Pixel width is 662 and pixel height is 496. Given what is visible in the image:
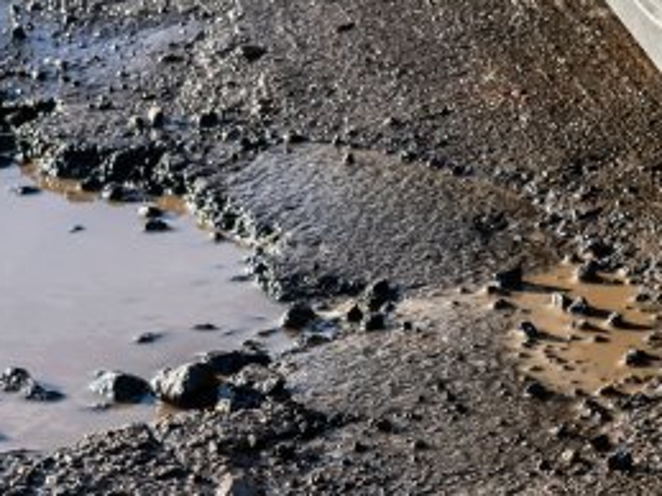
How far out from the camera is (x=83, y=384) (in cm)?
391

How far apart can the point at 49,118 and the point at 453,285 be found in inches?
42.6

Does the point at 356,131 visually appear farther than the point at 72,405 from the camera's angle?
Yes

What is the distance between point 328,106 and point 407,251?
2.15ft

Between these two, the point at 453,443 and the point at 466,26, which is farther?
the point at 466,26

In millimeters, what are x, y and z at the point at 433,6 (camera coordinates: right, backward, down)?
(229, -5293, -541)

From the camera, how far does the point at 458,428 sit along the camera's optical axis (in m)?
3.68

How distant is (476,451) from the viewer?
3.61m

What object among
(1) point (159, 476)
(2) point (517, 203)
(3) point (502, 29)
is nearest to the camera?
(1) point (159, 476)

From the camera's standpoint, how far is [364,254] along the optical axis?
421 centimetres

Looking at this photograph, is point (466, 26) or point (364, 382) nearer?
point (364, 382)

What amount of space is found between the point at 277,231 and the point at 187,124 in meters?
0.51

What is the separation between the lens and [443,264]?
164 inches

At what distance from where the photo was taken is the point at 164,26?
5214 millimetres

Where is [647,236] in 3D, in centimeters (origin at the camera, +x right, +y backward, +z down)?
(57, -422, -2)

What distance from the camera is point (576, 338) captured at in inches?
154

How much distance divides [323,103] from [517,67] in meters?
0.44

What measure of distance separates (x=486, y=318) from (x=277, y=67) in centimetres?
115

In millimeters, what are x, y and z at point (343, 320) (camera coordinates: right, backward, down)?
(22, -4034, 125)

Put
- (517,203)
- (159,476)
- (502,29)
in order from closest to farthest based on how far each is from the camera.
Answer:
(159,476)
(517,203)
(502,29)

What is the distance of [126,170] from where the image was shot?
4.60 meters

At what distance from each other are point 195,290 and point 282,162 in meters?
0.48

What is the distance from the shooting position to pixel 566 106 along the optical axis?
475cm
